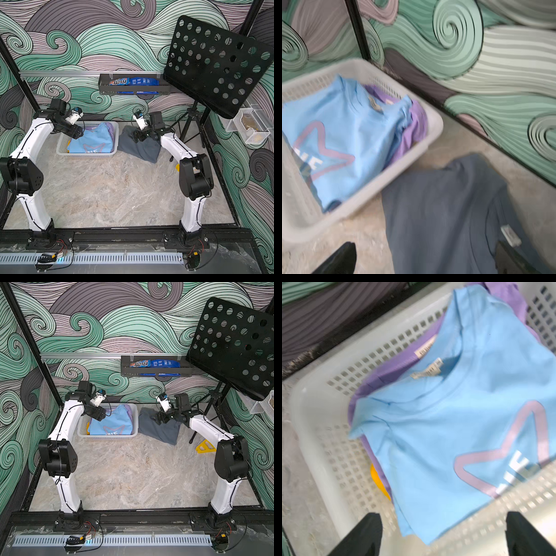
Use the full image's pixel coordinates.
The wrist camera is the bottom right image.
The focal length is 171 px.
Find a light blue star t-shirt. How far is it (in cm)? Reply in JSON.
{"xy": [466, 426], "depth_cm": 21.6}
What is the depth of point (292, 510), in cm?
31.1
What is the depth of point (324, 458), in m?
0.205
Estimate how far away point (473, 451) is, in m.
0.213
